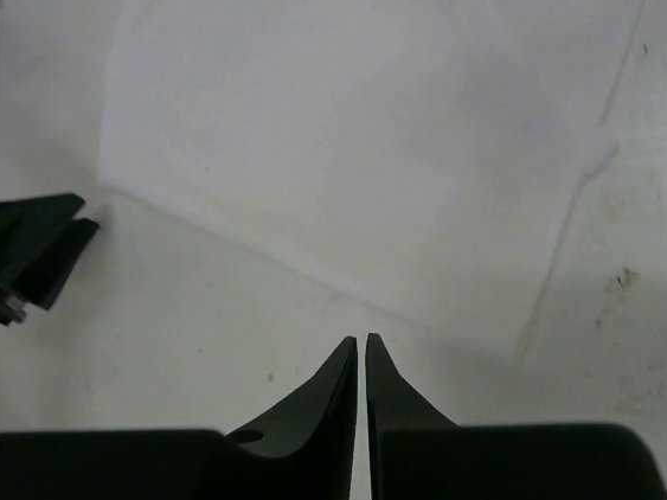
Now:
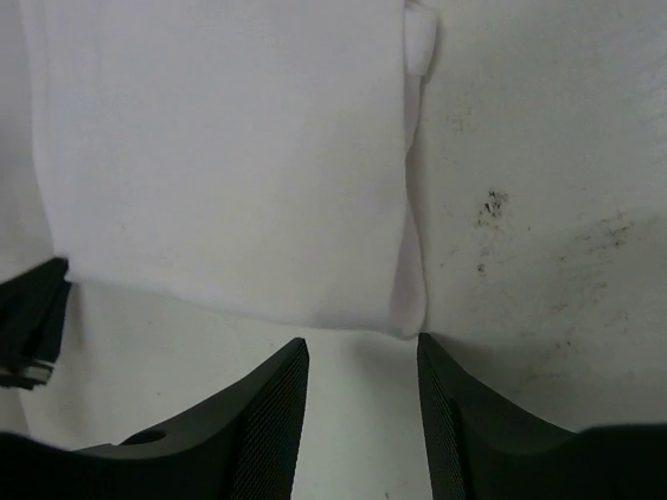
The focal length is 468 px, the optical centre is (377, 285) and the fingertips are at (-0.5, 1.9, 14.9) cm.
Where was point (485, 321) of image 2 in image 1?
[590, 362]
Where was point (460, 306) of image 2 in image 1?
[570, 344]
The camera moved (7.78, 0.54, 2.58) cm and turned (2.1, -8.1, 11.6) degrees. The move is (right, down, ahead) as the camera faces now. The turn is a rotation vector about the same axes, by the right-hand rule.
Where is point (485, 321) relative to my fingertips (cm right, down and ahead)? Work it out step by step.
Same point in image 1: (590, 362)
Lens distortion: small
Corrected for the turn = (590, 362) rotated by (-2.1, 8.1, -11.6) degrees = (691, 331)
Parallax in x = 691 - 485 = 206 px
Pixels from centre = 691 - 377 = 314 px
Depth = (focal length * move right - pixels from centre * move ahead) / parallax = (468 * 7.78 - 314 * 2.58) / 206 = (3641.04 - 810.12) / 206 = 2830.92 / 206 = 13.7 cm
Right of the camera = (x - centre x) * depth / focal length = (485 - 377) * 13.7 / 468 = 3.2 cm
Down from the camera = (y - centre y) * depth / focal length = (321 - 285) * 13.7 / 468 = 1.1 cm
From the fingertips = (right, down, depth) - fingertips = (3.2, 1.1, 13.7) - (-0.5, 1.9, 14.9) = (3.7, -0.8, -1.2) cm
Would closing now pinch that exact spot? maybe
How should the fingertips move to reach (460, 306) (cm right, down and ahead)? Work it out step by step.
Same point in image 1: (570, 344)
Lens distortion: small
Corrected for the turn = (570, 344) rotated by (-2.1, 8.1, -11.6) degrees = (664, 316)
Parallax in x = 664 - 460 = 204 px
Pixels from centre = 664 - 377 = 287 px
Depth = (focal length * move right - pixels from centre * move ahead) / parallax = (468 * 7.78 - 287 * 2.58) / 204 = (3641.04 - 740.46) / 204 = 2900.58 / 204 = 14.2 cm
Right of the camera = (x - centre x) * depth / focal length = (460 - 377) * 14.2 / 468 = 2.5 cm
Down from the camera = (y - centre y) * depth / focal length = (306 - 285) * 14.2 / 468 = 0.6 cm
From the fingertips = (right, down, depth) - fingertips = (2.5, 0.6, 14.2) - (-0.5, 1.9, 14.9) = (3.0, -1.3, -0.7) cm
Would closing now pinch that exact spot? maybe
